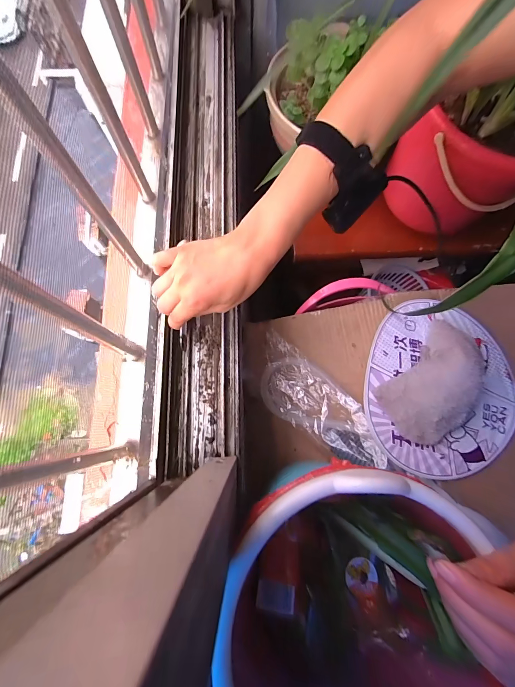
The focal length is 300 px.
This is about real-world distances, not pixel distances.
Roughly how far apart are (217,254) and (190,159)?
0.24 metres

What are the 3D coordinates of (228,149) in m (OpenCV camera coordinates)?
(-0.047, -0.308, 0.470)

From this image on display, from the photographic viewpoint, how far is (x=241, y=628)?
295mm

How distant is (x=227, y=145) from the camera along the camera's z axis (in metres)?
0.47

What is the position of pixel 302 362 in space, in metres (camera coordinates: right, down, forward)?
(0.081, 0.035, 0.538)

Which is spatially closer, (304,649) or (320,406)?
(304,649)

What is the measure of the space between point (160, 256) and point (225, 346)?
137 millimetres

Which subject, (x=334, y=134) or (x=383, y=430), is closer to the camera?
(x=334, y=134)

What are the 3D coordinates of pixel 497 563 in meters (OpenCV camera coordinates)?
(0.178, 0.162, 0.219)

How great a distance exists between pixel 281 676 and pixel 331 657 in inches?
2.37

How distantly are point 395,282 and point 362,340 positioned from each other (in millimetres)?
319

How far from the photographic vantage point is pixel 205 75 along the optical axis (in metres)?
0.50

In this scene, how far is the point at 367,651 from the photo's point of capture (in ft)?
1.01

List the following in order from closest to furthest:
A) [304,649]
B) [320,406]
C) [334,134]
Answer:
[334,134], [304,649], [320,406]

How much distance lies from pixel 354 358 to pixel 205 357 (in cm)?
28.0

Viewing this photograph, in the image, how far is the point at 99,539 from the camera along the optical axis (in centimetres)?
17.4

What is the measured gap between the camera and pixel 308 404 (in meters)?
0.53

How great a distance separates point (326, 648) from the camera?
0.31 m

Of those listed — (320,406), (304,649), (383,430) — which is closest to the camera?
(304,649)

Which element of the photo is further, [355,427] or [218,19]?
[218,19]

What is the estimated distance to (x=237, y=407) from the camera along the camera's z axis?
1.248ft

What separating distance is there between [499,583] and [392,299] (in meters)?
0.39

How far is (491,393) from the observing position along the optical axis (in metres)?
0.47
